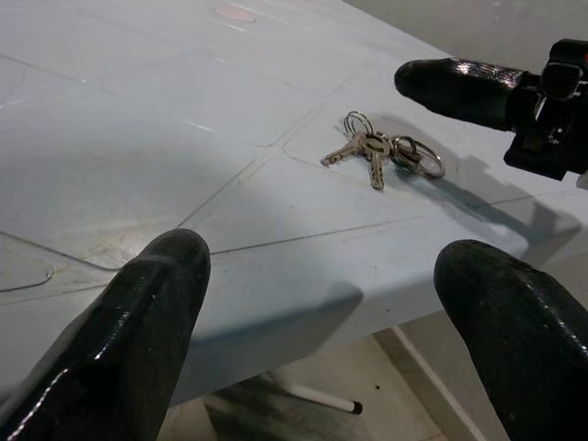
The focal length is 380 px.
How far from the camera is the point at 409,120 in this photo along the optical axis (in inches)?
12.16

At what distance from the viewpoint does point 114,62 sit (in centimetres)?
24.5

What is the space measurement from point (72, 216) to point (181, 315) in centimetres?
8.6

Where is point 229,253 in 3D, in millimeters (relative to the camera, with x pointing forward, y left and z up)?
(145, 27, -12)

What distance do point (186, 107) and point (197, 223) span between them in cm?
10.5

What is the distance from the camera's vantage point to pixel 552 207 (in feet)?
0.846

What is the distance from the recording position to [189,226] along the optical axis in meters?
0.150

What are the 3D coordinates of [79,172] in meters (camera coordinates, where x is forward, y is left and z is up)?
(0.156, 0.093, 0.021)

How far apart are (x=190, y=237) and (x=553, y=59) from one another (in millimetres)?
176

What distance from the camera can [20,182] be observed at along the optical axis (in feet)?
0.466

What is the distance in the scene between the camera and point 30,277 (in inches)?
4.52

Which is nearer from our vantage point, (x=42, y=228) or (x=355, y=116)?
(x=42, y=228)

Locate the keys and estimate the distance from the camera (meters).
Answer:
(382, 152), 0.236 meters

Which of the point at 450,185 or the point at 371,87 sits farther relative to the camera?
the point at 371,87

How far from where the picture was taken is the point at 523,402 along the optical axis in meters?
0.068

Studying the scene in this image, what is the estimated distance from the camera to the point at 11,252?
0.391 feet

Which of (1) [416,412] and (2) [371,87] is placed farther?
(1) [416,412]

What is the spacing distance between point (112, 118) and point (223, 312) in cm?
13.2
